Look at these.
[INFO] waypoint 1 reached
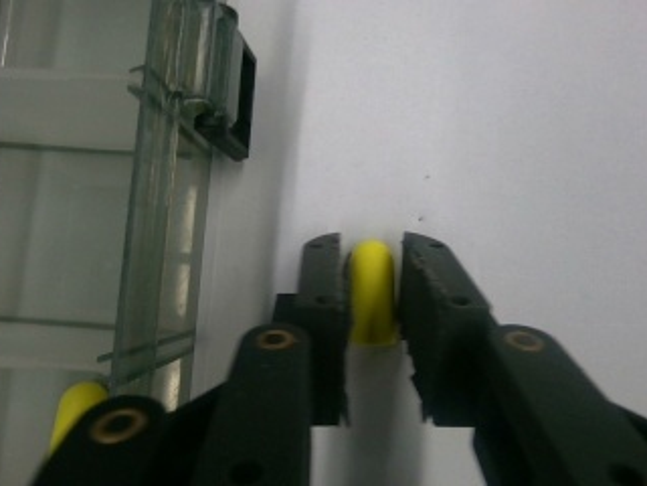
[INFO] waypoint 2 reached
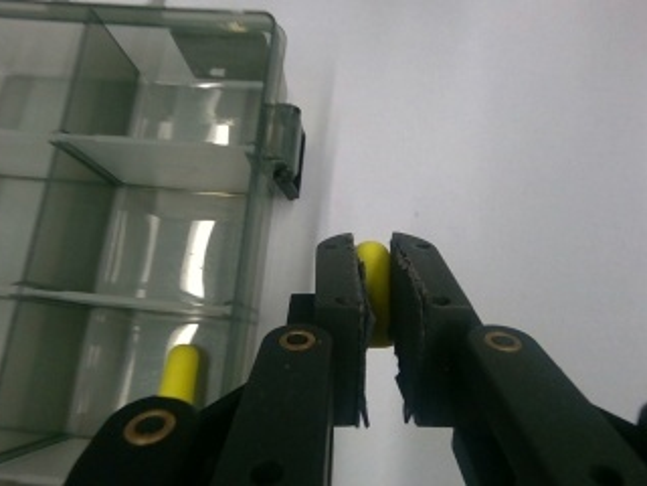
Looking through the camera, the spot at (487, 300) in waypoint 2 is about 16.4 centimeters away.
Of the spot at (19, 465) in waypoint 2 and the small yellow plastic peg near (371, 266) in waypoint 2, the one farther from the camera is the spot at (19, 465) in waypoint 2.
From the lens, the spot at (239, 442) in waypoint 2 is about 4.9 centimeters away.
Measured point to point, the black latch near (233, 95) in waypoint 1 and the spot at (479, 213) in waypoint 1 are 6.7 centimeters apart.
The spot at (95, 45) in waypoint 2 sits 15.3 centimeters from the camera.
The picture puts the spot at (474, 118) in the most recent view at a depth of 18.0 centimeters.
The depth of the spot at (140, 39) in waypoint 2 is 16.0 centimeters.
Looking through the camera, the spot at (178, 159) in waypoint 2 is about 14.6 centimeters away.
